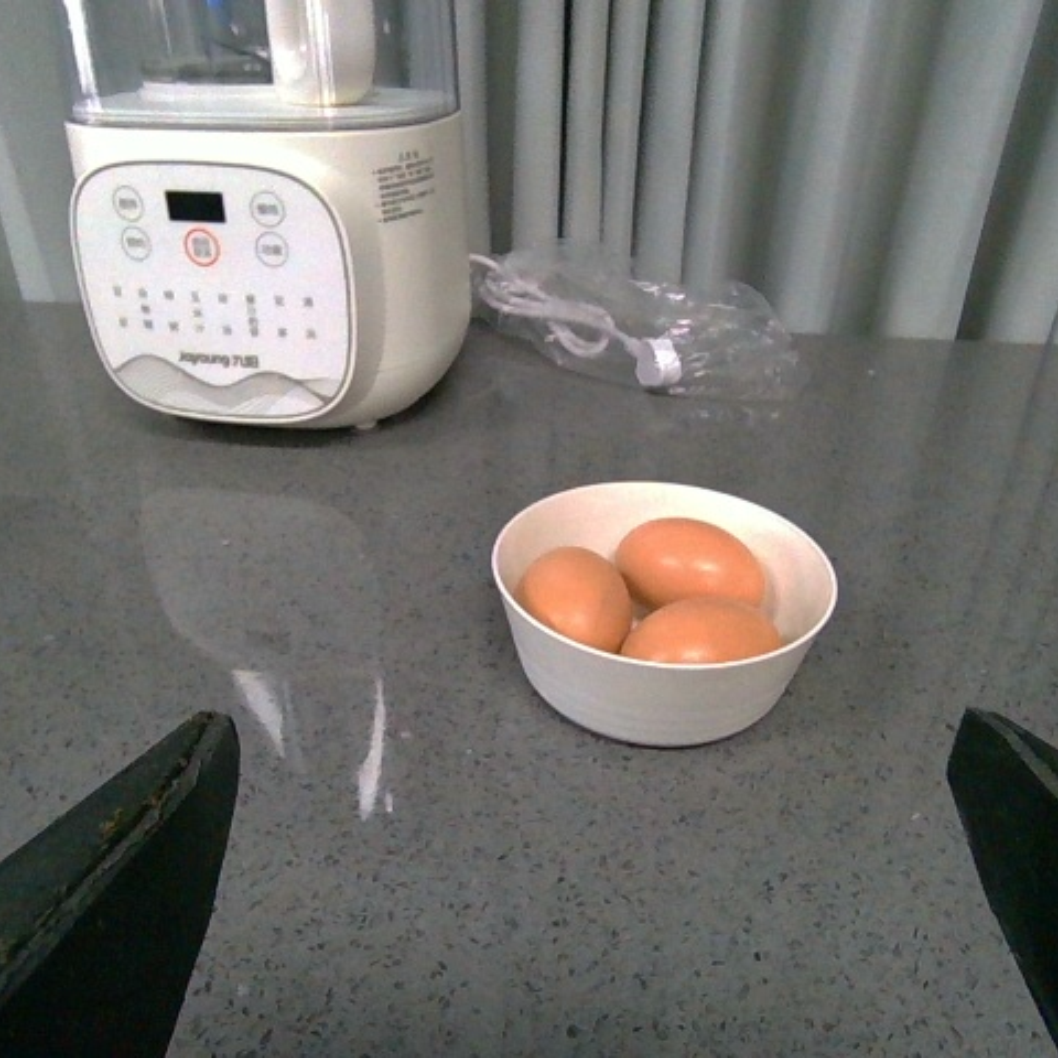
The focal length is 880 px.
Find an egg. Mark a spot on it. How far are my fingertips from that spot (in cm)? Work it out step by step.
Where the fingertips would meet: pixel (575, 737), depth ~ 10.0 cm
Egg: pixel (571, 589), depth ~ 30.3 cm
Forward = object depth - fingertip depth = 30.3 - 10.0 = 20.3 cm
Right of the fingertips ~ 1.5 cm
Down from the fingertips ~ -0.6 cm
Distance = sqrt(forward**2 + right**2 + down**2) = sqrt(20.3**2 + 1.5**2 + (-0.6)**2) = 20.4 cm
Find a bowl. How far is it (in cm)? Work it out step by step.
Location: (644, 704)
Opposite edges: (508, 613), (829, 613)
Size in the image = 829 - 508 = 321 px
Physical size ~ 10.7 cm
Depth = focal length * physical size / size in the image = 880 * 10.7 / 321 = 29.3 cm
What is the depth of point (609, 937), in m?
0.234
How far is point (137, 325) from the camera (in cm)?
45.8
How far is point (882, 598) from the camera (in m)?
0.375
